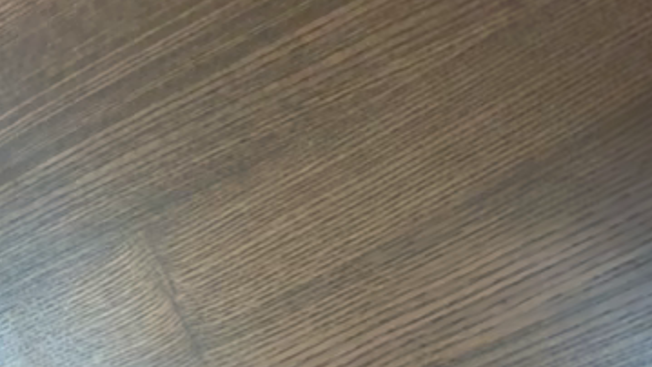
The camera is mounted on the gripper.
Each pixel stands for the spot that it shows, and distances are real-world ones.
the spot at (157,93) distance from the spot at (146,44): 0.8 in
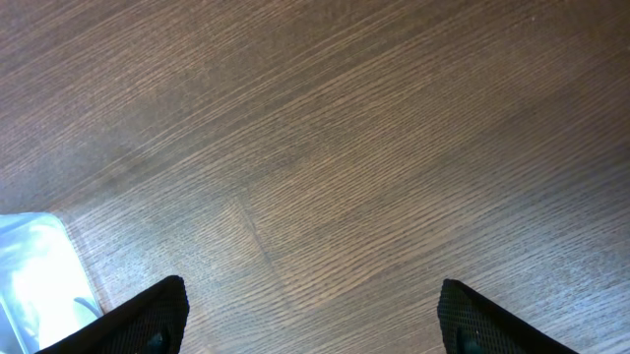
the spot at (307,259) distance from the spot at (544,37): 9.0 in
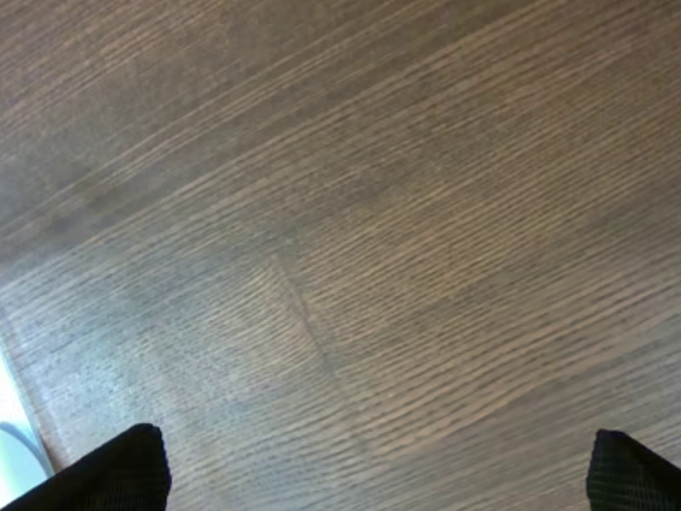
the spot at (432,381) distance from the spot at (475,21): 5.8 in
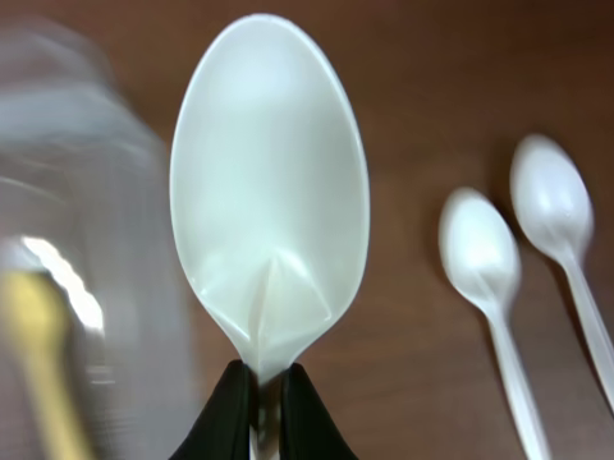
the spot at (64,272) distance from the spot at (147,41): 6.0 in
